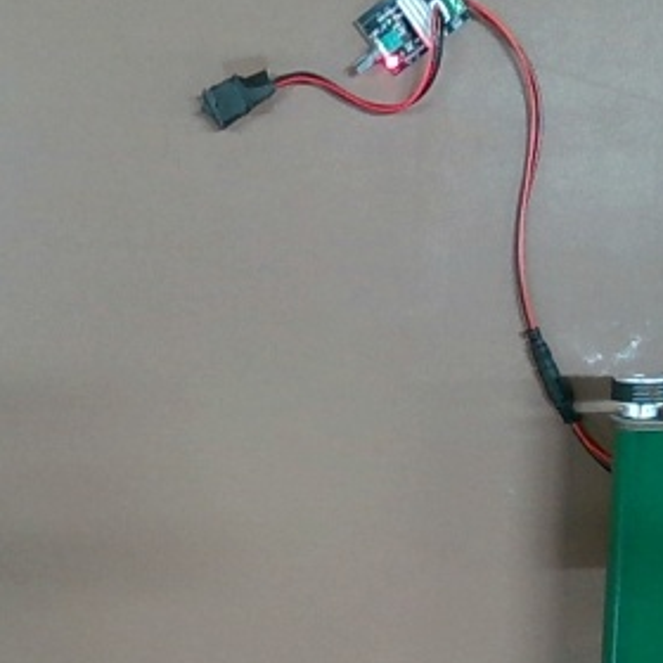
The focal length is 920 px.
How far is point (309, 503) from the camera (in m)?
0.546
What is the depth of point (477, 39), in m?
0.489
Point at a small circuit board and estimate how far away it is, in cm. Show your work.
Pixel: (394, 27)
Endpoints: (383, 0), (424, 52)
Apparent size = √((424 - 383)² + (52 - 0)²) = 66 px
Actual size ≈ 3.4 cm
Distance = focal length · actual size / apparent size = 920 · 3.4 / 66 = 47.4 cm
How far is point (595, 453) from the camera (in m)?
0.537
